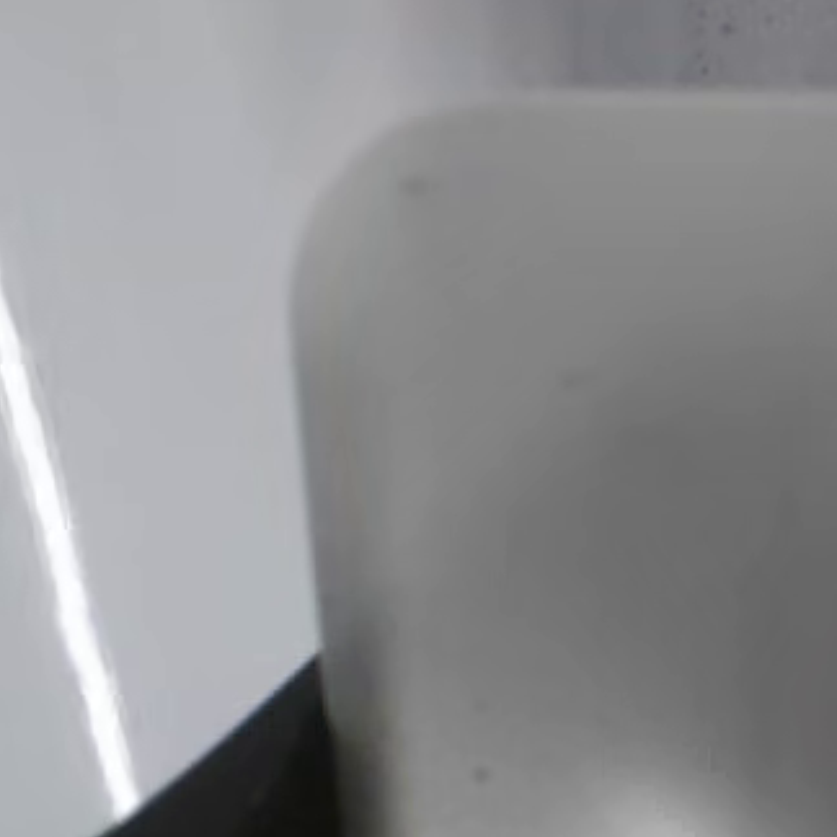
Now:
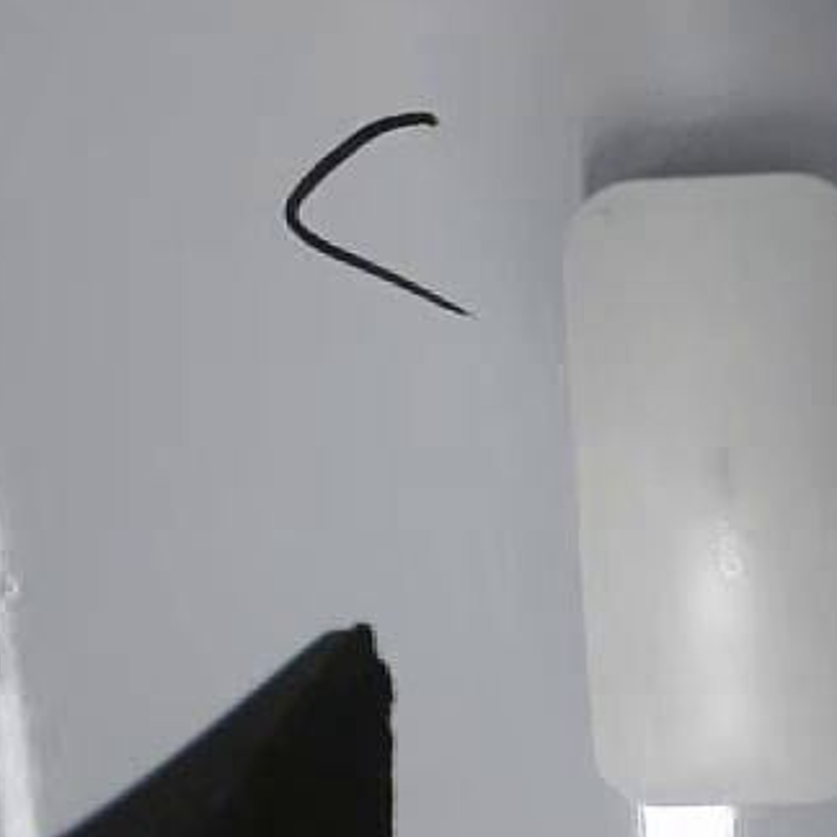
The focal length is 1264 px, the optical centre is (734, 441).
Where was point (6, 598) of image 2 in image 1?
out of view
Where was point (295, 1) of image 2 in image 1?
out of view
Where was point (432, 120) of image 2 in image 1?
out of view
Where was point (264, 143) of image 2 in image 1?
out of view
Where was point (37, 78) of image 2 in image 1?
out of view
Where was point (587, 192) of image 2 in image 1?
out of view
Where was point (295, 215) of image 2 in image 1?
out of view
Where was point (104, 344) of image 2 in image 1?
out of view
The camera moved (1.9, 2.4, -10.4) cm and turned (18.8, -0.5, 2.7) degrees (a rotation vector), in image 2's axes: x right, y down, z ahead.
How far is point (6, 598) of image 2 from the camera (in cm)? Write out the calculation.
Same point in image 1: out of view, so can't triangulate
Estimated depth ≈ 30.5 cm
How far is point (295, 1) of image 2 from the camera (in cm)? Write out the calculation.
Same point in image 1: out of view, so can't triangulate
Estimated depth ≈ 28.4 cm
